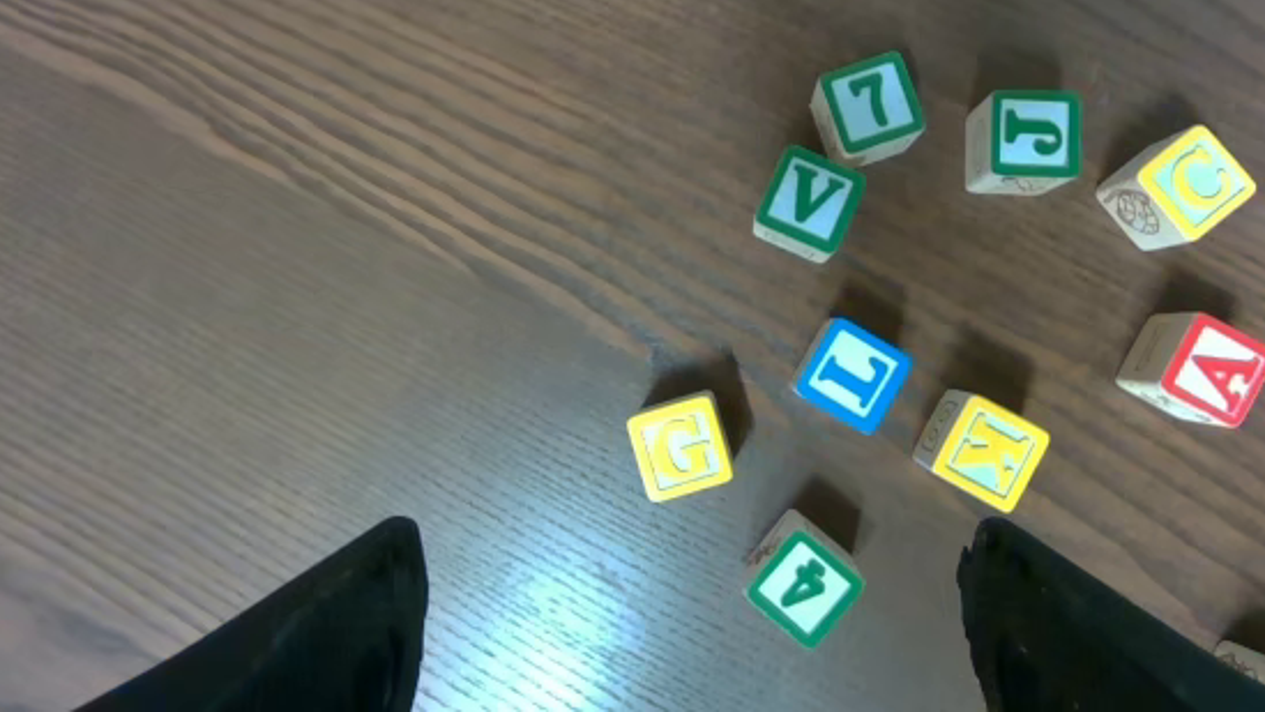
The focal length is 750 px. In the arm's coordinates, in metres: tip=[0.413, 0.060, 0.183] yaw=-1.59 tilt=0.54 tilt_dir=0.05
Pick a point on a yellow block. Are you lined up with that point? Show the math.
Yellow block: at (678, 443)
Spot straight below the gripper: (700, 437)
Error right in the picture ≈ -0.007 m
Error up in the picture ≈ -0.002 m
Picture right, in the arm's axes = (cos(yaw), sin(yaw)) = (cos(-1.59), sin(-1.59)) = (-0.019, -1.000)
Picture up, in the arm's axes = (-sin(yaw), cos(yaw)) = (1.000, -0.019)
Move = error right × picture right + error up × picture up = -0.007 × (-0.019, -1.000) + (-0.002) × (1.000, -0.019) = (-0.002, 0.007) m
New position = tip + move = (0.413, 0.060) + (-0.002, 0.007) = (0.411, 0.067) m
Distance to move = √((-0.002)² + 0.007²) = 0.007 m
Lined up (within 0.02 m)? 0.007 < 0.02, so yes
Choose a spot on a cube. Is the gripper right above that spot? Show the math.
Cube: at (1180, 185)
Spot straight below the gripper: (700, 437)
Error right in the picture ≈ 0.160 m
Error up in the picture ≈ 0.087 m
Picture right, in the arm's axes = (cos(yaw), sin(yaw)) = (cos(-1.59), sin(-1.59)) = (-0.019, -1.000)
Picture up, in the arm's axes = (-sin(yaw), cos(yaw)) = (1.000, -0.019)
Move = error right × picture right + error up × picture up = 0.160 × (-0.019, -1.000) + 0.087 × (1.000, -0.019) = (0.084, -0.162) m
New position = tip + move = (0.413, 0.060) + (0.084, -0.162) = (0.497, -0.102) m
Distance to move = √(0.084² + (-0.162)²) = 0.182 m
Lined up (within 0.02 m)? 0.182 ≥ 0.02, so no
